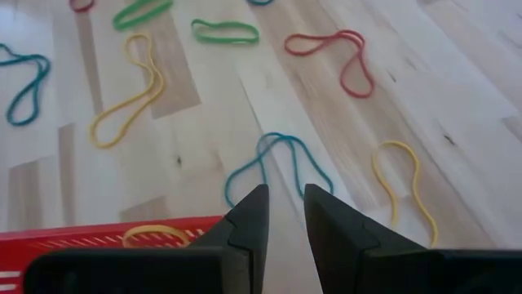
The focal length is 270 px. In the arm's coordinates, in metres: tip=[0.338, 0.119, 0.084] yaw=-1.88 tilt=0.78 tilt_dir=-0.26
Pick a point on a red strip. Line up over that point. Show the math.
Red strip: at (348, 35)
Where the gripper would land: (281, 227)
Gap right in the picture ≈ 0.076 m
Gap up in the picture ≈ 0.198 m
Picture right, in the arm's axes = (cos(yaw), sin(yaw)) = (cos(-1.88), sin(-1.88)) = (-0.304, -0.953)
Picture up, in the arm's axes = (-sin(yaw), cos(yaw)) = (0.953, -0.304)
Move = gap right × picture right + gap up × picture up = 0.076 × (-0.304, -0.953) + 0.198 × (0.953, -0.304) = (0.166, -0.133) m
New position = tip + move = (0.338, 0.119) + (0.166, -0.133) = (0.504, -0.014) m
Distance to move = √(0.166² + (-0.133)²) = 0.213 m
Lined up already (within 0.02 m)? 0.213 ≥ 0.02, so no
